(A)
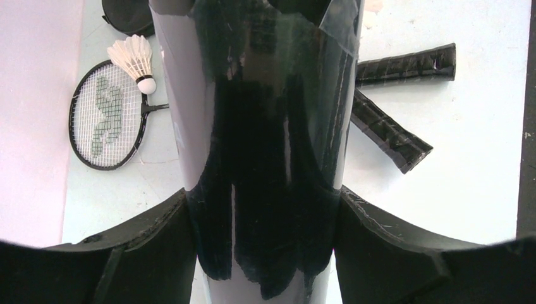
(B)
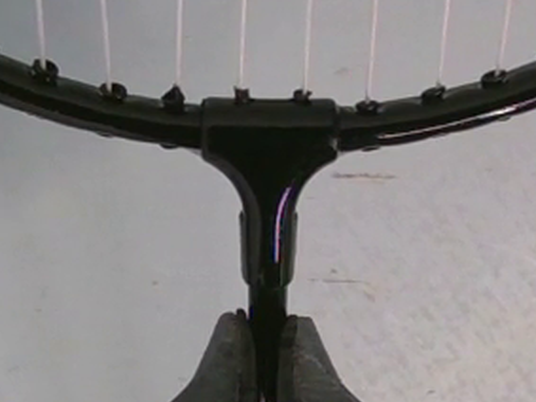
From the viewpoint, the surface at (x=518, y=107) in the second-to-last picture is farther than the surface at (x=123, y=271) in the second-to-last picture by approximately 16.2 cm.
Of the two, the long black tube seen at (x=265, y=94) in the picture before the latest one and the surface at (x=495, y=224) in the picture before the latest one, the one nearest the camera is the long black tube seen at (x=265, y=94) in the picture before the latest one.
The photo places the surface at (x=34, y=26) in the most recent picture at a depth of 19.3 cm.
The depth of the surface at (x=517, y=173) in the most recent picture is 21.1 cm.
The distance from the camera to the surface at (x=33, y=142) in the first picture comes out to 50.4 cm.
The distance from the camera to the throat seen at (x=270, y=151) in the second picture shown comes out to 12.2 cm.
